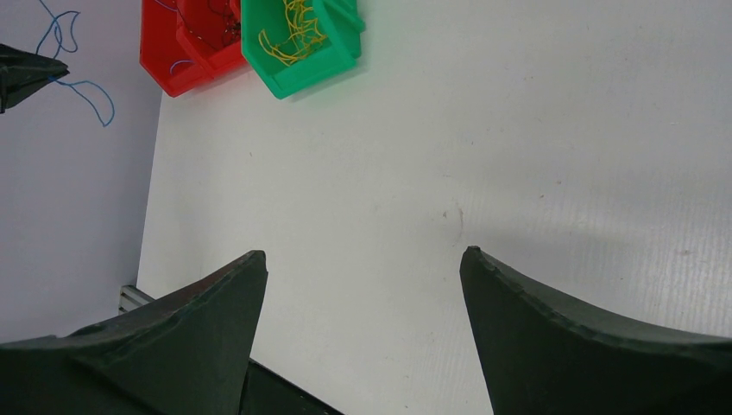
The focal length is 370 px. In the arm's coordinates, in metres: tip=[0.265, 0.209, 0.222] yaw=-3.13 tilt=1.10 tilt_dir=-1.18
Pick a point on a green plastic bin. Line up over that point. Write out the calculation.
Green plastic bin: at (342, 26)
Where the gripper would land: (502, 244)
Gap right in the picture ~ -0.142 m
Gap up in the picture ~ 0.226 m
Picture right, in the arm's axes = (cos(yaw), sin(yaw)) = (cos(-3.13), sin(-3.13)) = (-1.000, -0.012)
Picture up, in the arm's axes = (-sin(yaw), cos(yaw)) = (0.012, -1.000)
Move = gap right * picture right + gap up * picture up = -0.142 * (-1.000, -0.012) + 0.226 * (0.012, -1.000) = (0.145, -0.224) m
Target = tip + move = (0.265, 0.209) + (0.145, -0.224) = (0.410, -0.015) m
Length of the move = sqrt(0.145**2 + (-0.224)**2) = 0.267 m
Already lined up (within 0.02 m)? 0.267 >= 0.02, so no
